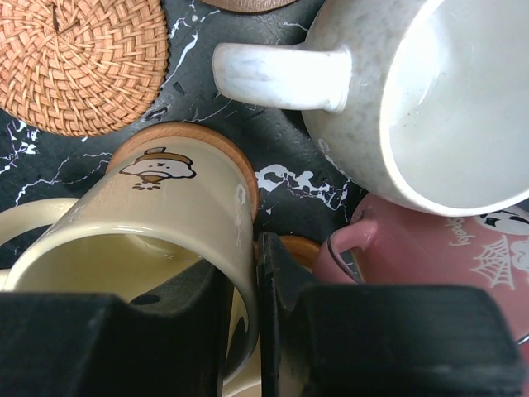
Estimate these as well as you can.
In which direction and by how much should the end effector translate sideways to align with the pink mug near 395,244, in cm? Right: 6.9 cm
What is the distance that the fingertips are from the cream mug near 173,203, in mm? 52 mm
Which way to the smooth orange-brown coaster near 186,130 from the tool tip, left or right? Left
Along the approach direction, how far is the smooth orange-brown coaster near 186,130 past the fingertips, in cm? 5.7 cm
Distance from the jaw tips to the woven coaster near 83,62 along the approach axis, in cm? 7.1 cm
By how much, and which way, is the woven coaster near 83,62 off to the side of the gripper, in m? Left: 0.079 m
